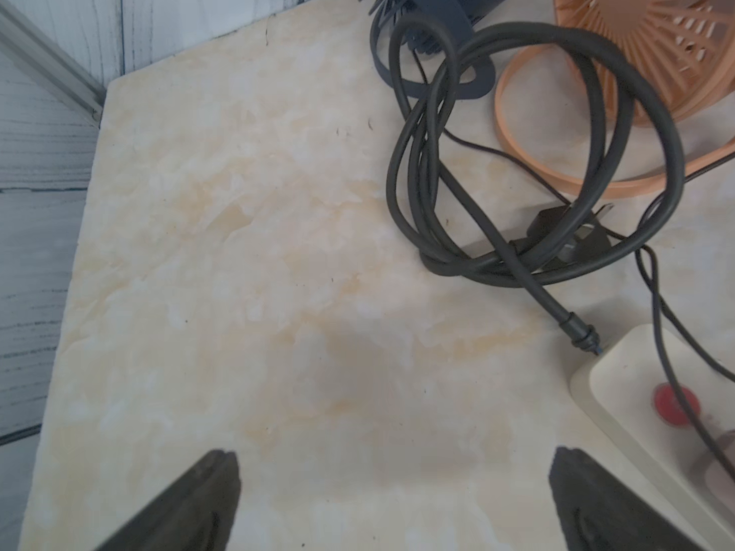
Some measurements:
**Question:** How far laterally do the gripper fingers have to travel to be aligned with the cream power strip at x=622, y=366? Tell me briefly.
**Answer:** Looks like 10.9 centimeters right.

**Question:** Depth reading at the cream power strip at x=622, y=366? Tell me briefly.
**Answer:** It's about 15.5 centimeters away.

